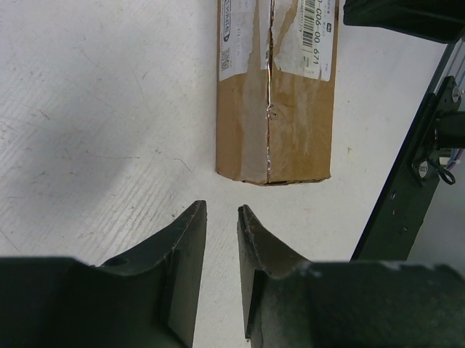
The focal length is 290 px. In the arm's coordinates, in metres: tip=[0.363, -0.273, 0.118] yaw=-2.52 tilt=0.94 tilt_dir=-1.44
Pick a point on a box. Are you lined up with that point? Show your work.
Box: at (277, 47)
Going straight down, the gripper lands at: (158, 187)
Error right in the image ~ 0.062 m
Error up in the image ~ 0.102 m
Image right, in the arm's axes = (cos(yaw), sin(yaw)) = (cos(-2.52), sin(-2.52)) = (-0.813, -0.582)
Image up, in the arm's axes = (-sin(yaw), cos(yaw)) = (0.582, -0.813)
Move = error right * image right + error up * image up = 0.062 * (-0.813, -0.582) + 0.102 * (0.582, -0.813) = (0.009, -0.119) m
Goal = tip + move = (0.363, -0.273) + (0.009, -0.119) = (0.372, -0.392) m
Distance to move = sqrt(0.009**2 + (-0.119)**2) = 0.119 m
Lined up (within 0.02 m)? 0.119 >= 0.02, so no
